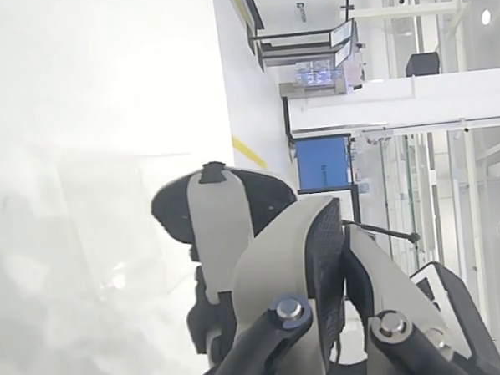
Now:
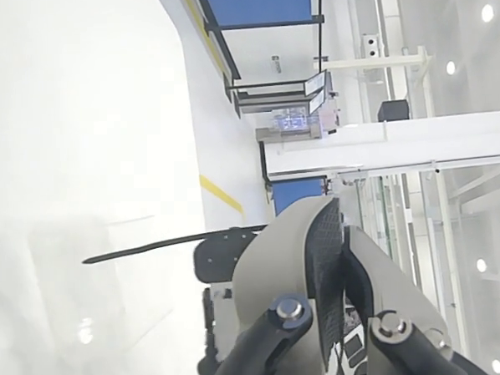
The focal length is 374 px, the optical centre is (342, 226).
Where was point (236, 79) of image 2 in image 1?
[259, 29]
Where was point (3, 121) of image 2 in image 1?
[16, 32]
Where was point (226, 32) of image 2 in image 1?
out of view
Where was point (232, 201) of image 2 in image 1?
[256, 157]
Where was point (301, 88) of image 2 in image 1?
[326, 38]
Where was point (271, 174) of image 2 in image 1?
[294, 132]
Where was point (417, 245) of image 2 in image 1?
[440, 207]
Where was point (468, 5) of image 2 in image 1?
out of view
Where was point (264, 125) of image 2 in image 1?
[288, 79]
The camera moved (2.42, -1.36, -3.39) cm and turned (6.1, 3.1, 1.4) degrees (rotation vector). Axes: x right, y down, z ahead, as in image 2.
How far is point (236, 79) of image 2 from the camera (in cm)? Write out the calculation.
Same point in image 1: (259, 29)
Lens distortion: small
With the camera's turn undone = (259, 29) rotated by (-6.1, -3.1, -1.4) degrees = (238, 77)
Shift in x = 238 - 236 = 2 px, too small to triangulate
Estimated depth ≈ 363.3 cm
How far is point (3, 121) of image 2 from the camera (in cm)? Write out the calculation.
Same point in image 1: (16, 32)
Lens distortion: small
With the camera's turn undone = (16, 32) rotated by (-6.1, -3.1, -1.4) degrees = (-9, 80)
Shift in y = 80 - 121 = -41 px
Pixels from centre = 80 - 226 = -146 px
Depth = (focal length * move down - pixels from centre * move ahead) / shift = (374 * (-1.36) - (-146) * (-3.39)) / (-41) = (-508.64 - 494.94) / (-41) = -1003.58 / (-41) = 24.5 cm
